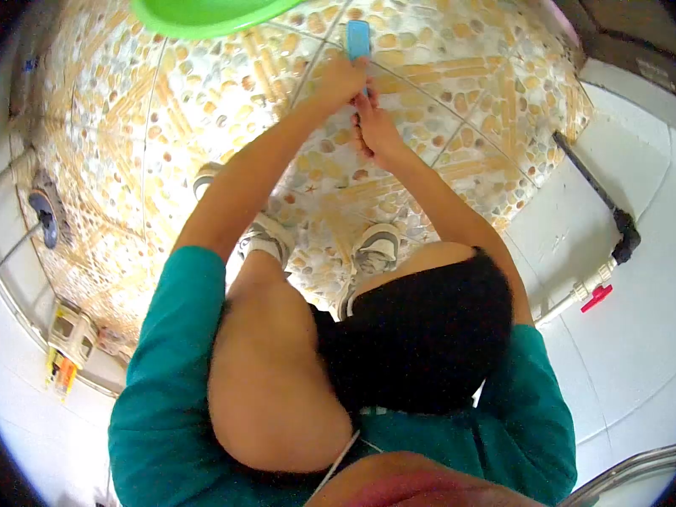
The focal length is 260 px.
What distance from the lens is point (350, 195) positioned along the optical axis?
53.6 cm

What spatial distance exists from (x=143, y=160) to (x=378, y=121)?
502mm

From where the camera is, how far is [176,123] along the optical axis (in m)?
0.39

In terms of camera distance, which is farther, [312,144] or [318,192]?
[318,192]

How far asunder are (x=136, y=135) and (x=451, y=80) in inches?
25.30

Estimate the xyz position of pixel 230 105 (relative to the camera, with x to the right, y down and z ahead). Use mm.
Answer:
(-201, -268, 389)

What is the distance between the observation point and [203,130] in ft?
1.36

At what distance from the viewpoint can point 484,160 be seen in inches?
18.39

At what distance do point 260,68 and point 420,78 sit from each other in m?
0.28

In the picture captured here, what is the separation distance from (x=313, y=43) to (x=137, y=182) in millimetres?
488

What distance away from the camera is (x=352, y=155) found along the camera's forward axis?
473mm

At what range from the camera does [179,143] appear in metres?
0.42

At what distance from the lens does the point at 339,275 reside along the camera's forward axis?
0.69 m

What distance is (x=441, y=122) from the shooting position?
41.8 cm

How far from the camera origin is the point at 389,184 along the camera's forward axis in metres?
0.51

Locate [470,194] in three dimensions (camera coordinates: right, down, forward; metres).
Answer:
(0.301, -0.135, 0.526)

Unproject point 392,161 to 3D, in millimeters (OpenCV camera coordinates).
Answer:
(77, -132, 348)

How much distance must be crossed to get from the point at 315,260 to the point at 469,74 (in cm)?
55.3

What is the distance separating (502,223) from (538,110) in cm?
30.8

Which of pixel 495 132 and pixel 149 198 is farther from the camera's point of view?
pixel 149 198
